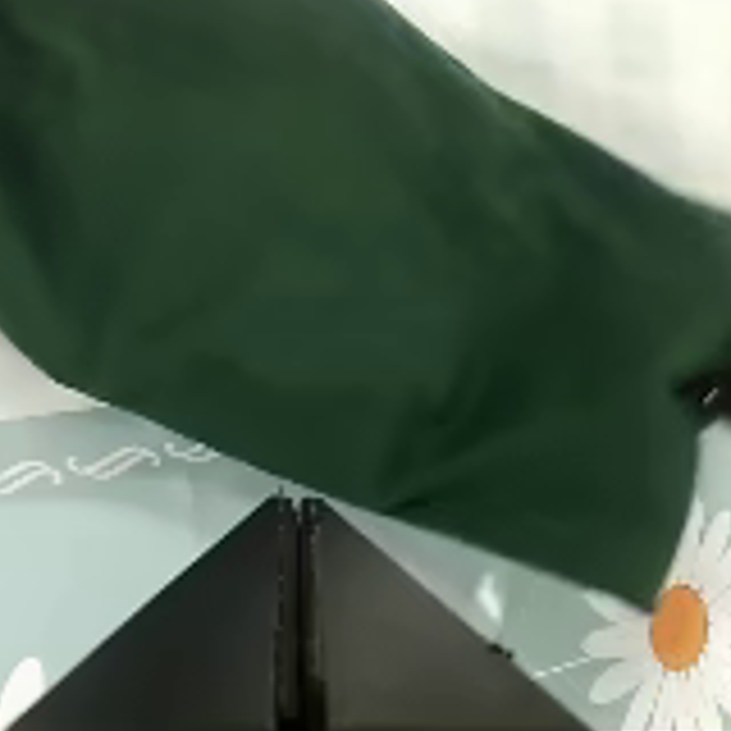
Between the surface at [541, 399] and the surface at [687, 116], how far is it? Reply in plain English. The real-world distance between the surface at [687, 116] and the surface at [541, 399] is approximately 17.1 centimetres.
Work out how far the surface at [696, 459] is from the camera's viewpoint. Reply in plain English. The depth of the surface at [696, 459] is 51.7 centimetres.
If you measured from the camera, would the surface at [57, 605] or the surface at [628, 555] be closer? Reply in plain English. Checking the surface at [57, 605] against the surface at [628, 555], the one with less depth is the surface at [57, 605].
Could you estimate how far the surface at [15, 660] is from the camera? Reply in plain English. The range from the camera to the surface at [15, 660] is 33.5 centimetres.
